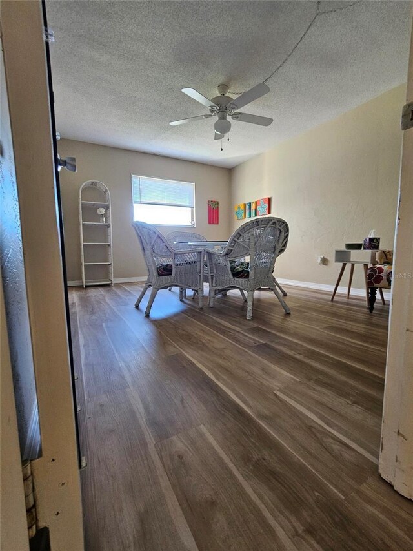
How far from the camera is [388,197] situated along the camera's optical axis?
2.73 metres

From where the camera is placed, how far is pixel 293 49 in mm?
2014

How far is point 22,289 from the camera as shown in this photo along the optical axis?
0.37 m

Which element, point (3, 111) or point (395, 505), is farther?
point (395, 505)

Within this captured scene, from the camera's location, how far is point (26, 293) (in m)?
0.36

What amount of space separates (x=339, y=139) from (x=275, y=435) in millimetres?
3792

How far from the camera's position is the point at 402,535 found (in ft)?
1.53

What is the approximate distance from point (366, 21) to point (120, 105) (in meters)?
2.50

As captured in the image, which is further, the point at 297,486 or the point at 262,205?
the point at 262,205

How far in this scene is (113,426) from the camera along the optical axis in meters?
0.77

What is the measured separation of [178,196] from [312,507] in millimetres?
4819

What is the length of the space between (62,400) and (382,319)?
237cm

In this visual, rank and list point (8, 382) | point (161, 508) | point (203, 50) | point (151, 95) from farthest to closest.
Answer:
point (151, 95)
point (203, 50)
point (161, 508)
point (8, 382)

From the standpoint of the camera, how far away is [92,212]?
410 centimetres

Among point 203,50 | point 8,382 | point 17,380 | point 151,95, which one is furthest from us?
point 151,95

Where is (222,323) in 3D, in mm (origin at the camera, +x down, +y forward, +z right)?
(390, 1849, 133)

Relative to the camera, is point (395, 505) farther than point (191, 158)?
No

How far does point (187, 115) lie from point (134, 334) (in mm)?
2921

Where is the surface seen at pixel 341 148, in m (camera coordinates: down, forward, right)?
(-1.75, 3.17, 1.86)

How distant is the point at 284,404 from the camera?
34.2 inches

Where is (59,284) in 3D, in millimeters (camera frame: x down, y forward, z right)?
(15, 377, -242)

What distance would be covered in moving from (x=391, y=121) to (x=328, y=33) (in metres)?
1.40

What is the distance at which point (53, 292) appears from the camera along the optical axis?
371 mm
